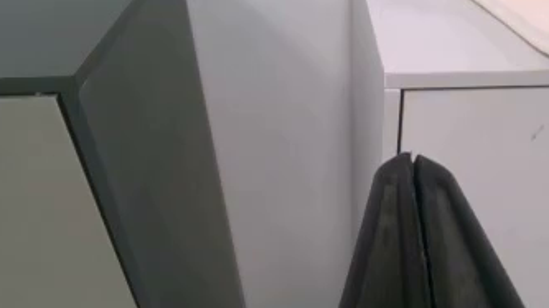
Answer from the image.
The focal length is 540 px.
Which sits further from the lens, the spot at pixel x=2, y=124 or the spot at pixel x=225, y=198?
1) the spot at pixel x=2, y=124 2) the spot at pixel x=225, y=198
2
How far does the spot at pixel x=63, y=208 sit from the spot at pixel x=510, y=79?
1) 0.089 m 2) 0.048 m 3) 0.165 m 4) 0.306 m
4
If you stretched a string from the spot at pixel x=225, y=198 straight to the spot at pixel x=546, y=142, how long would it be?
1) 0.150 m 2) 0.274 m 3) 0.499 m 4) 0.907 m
3
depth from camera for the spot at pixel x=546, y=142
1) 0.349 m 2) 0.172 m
1
